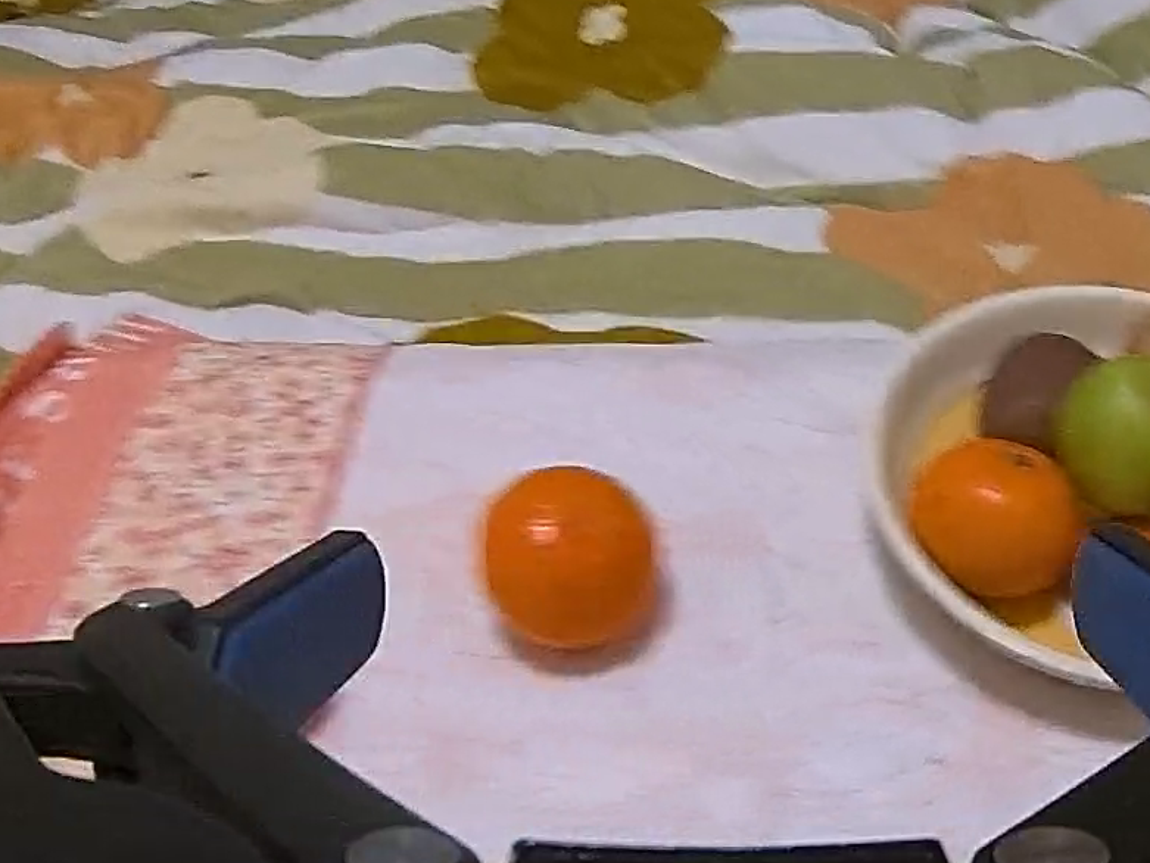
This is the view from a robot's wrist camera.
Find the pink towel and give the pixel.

(745, 710)

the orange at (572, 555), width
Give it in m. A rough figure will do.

0.06

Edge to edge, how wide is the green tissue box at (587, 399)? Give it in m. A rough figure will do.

No green tissue box visible

